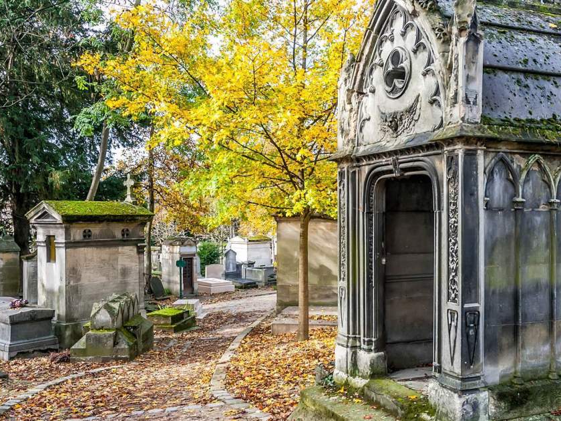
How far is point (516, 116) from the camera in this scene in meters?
4.92

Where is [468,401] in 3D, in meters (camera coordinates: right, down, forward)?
(1.65, 1.68, 4.58)

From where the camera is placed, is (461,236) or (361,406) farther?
(361,406)

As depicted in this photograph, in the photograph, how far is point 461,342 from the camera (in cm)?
461

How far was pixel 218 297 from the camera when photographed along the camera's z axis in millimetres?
22632

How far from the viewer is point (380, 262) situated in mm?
6176

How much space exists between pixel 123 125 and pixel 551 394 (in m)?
16.9

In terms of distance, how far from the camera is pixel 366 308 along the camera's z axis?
618cm

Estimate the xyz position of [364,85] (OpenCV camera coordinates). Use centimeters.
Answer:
(102, -150, 639)

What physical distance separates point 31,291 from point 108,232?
174 inches

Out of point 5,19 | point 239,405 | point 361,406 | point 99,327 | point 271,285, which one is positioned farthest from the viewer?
point 271,285

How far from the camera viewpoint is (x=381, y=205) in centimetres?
619

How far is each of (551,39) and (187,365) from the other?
836cm

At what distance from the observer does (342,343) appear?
6360mm

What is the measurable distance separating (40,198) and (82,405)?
538 inches

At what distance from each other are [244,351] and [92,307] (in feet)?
14.0

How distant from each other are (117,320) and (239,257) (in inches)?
720

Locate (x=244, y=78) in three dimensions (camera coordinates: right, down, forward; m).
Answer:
(-0.60, -2.25, 9.26)

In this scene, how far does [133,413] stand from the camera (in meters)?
7.26

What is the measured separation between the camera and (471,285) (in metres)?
4.63

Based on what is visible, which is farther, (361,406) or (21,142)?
(21,142)

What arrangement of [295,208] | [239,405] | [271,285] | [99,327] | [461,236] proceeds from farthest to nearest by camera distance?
[271,285] > [99,327] > [295,208] > [239,405] > [461,236]

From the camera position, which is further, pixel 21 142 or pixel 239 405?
pixel 21 142
